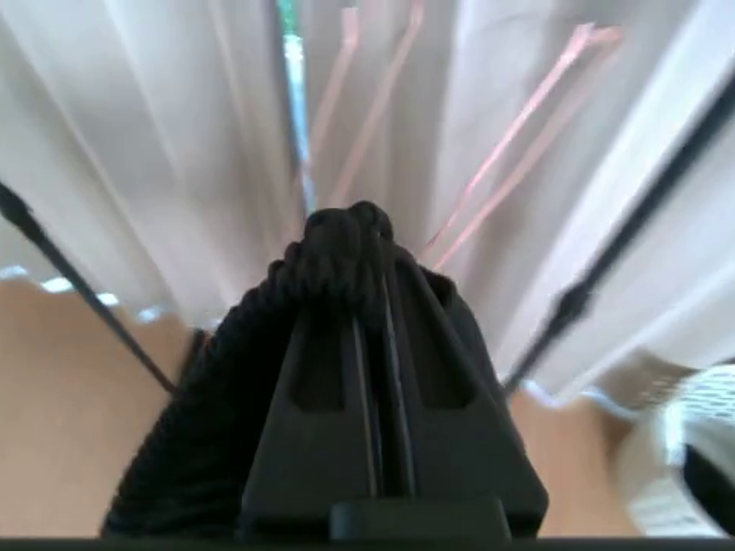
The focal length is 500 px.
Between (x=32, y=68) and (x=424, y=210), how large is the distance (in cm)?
62.0

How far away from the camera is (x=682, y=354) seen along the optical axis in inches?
42.30

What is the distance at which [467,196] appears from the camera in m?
0.810

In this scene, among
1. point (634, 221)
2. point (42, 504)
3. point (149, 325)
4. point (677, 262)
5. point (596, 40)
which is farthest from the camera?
point (149, 325)

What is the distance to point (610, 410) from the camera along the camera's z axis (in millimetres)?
1374

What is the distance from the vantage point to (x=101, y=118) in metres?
0.770

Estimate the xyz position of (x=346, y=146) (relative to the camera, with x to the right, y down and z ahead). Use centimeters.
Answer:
(-3.1, -18.8, 72.4)

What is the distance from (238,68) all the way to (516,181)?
437 mm

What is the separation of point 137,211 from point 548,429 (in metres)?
1.144

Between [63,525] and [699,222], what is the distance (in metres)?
1.492

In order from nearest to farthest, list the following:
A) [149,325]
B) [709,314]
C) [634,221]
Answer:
[634,221]
[709,314]
[149,325]

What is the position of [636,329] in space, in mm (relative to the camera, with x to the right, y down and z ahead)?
(499, 101, 973)

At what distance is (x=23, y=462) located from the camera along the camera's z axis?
1271 millimetres

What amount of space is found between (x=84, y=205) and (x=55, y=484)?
76.1cm

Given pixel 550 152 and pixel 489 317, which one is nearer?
pixel 550 152

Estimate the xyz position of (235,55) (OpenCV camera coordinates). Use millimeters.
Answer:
(-169, -281, 622)

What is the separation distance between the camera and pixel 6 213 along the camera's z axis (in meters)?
0.658

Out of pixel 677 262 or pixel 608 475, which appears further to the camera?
pixel 608 475

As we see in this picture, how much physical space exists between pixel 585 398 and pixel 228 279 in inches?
39.23

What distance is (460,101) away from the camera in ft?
2.039

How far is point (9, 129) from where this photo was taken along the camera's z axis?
85.4 centimetres

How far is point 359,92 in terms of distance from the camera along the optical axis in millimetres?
659

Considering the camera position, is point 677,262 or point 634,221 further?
point 677,262
